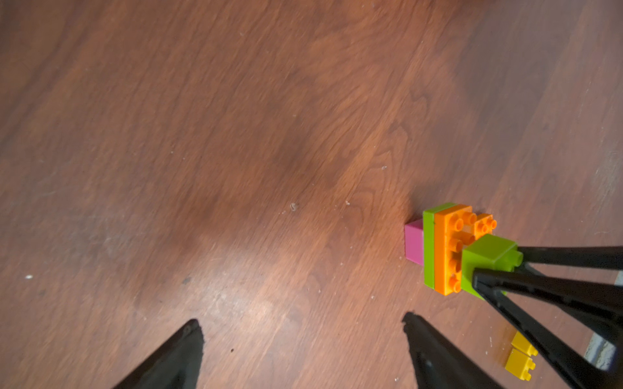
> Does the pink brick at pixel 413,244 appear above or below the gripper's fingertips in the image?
above
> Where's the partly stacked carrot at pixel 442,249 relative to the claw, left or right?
right
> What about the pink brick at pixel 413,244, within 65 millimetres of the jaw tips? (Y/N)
N
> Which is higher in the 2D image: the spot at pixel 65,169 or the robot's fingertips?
the spot at pixel 65,169
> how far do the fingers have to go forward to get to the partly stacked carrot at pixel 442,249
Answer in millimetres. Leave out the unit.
73
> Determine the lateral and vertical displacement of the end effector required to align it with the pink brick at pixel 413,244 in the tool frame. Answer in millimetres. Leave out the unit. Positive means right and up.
96, -33
